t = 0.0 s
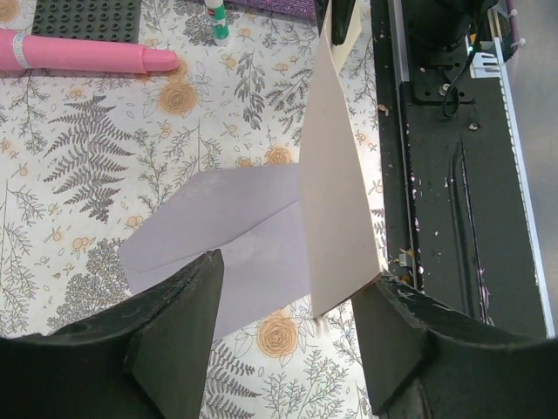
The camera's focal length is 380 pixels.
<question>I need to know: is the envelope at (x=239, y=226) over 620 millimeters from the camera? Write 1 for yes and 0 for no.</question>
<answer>0</answer>
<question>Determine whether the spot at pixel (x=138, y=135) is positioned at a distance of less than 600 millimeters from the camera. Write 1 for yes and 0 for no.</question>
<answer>1</answer>
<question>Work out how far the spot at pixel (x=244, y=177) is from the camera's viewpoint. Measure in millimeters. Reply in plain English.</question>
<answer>Roughly 411 millimeters from the viewpoint.</answer>
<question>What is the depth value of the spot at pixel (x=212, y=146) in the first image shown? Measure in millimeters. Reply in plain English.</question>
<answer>The spot at pixel (x=212, y=146) in the first image shown sits about 424 millimeters away.</answer>
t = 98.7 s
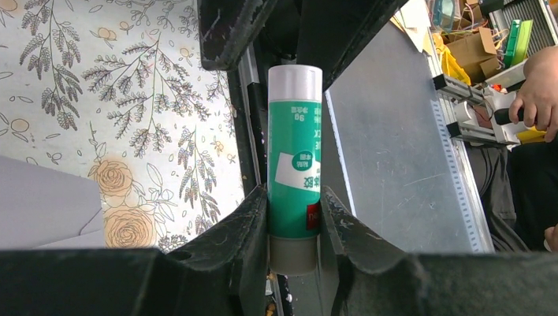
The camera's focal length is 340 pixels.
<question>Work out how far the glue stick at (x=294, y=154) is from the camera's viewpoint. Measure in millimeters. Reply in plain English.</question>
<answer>That's 114 millimeters.</answer>
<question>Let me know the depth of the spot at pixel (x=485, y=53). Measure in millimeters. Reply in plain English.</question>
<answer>2720 millimeters, roughly.</answer>
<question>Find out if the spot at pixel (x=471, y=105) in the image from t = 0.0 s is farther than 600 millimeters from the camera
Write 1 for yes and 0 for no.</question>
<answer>0</answer>
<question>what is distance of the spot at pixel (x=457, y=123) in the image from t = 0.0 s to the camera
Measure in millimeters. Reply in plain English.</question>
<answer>Its depth is about 425 millimeters.</answer>
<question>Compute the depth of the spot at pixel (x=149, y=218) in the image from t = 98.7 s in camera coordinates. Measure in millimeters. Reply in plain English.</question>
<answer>Close to 265 millimeters.</answer>
